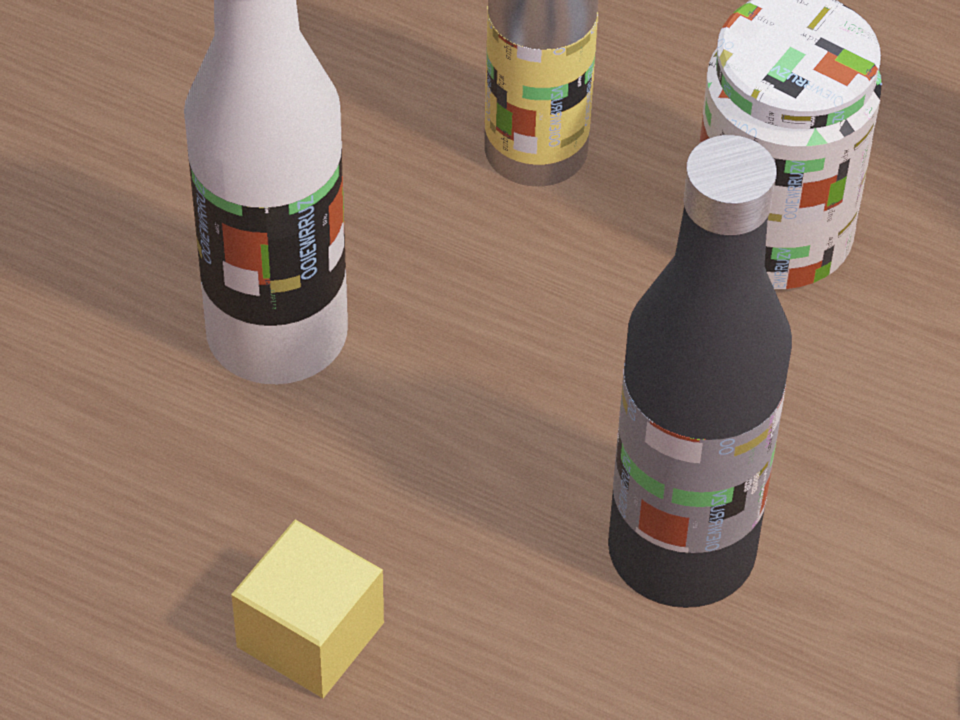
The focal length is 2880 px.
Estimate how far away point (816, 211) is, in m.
1.19
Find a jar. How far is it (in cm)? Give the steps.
Pixel: (804, 120)
Edges: (701, 132), (869, 151)
Size in pixels = sqrt((869 - 701)^2 + (151 - 132)^2) = 169 px
Real size: about 6.9 cm
Depth = focal length * real size / size in pixels = 2880 * 6.9 / 169 = 117.6 cm
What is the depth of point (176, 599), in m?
1.14
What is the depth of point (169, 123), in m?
1.29
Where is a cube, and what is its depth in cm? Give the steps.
Pixel: (308, 608)
Edges: (272, 667), (343, 548)
Size in pixels = sqrt((343 - 272)^2 + (667 - 548)^2) = 139 px
Real size: about 5.5 cm
Depth = focal length * real size / size in pixels = 2880 * 5.5 / 139 = 114.0 cm
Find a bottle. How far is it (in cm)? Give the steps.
Pixel: (702, 391)
Edges: (624, 363), (786, 379)
Size in pixels = sqrt((786 - 624)^2 + (379 - 363)^2) = 163 px
Real size: about 5.9 cm
Depth = focal length * real size / size in pixels = 2880 * 5.9 / 163 = 104.2 cm
